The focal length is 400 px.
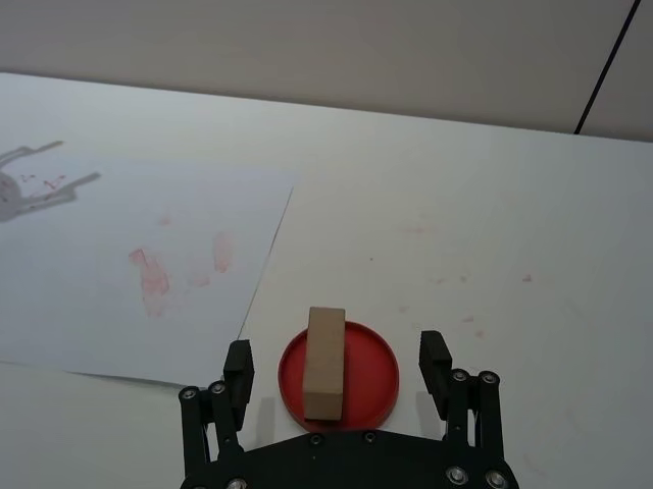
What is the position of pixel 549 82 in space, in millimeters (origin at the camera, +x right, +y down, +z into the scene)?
(219, -159, 388)

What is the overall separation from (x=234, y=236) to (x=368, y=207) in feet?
0.358

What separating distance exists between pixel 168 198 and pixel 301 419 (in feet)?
0.723

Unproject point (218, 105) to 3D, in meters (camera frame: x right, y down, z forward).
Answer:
(-0.119, -0.158, 0.451)

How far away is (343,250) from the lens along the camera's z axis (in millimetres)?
292

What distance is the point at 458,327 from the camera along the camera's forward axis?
0.243 m

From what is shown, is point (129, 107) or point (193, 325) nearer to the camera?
point (193, 325)

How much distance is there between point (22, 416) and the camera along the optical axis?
0.207 m

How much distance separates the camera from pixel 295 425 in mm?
203

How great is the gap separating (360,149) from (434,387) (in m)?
0.275

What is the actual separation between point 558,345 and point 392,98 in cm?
30.4

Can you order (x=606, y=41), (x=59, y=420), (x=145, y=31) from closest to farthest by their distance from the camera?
(x=59, y=420)
(x=606, y=41)
(x=145, y=31)

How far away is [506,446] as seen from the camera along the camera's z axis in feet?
0.636

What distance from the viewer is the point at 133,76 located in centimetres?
48.8

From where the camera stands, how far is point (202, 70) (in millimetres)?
462

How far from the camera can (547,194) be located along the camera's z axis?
0.337 metres

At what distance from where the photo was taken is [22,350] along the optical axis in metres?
0.235

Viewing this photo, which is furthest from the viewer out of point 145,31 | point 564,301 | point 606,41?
point 145,31

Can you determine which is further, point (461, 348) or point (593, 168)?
point (593, 168)

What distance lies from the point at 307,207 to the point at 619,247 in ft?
0.771

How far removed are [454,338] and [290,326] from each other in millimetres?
99

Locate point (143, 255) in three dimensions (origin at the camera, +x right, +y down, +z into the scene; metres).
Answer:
(-0.131, 0.007, 0.290)

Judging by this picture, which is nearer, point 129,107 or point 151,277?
point 151,277
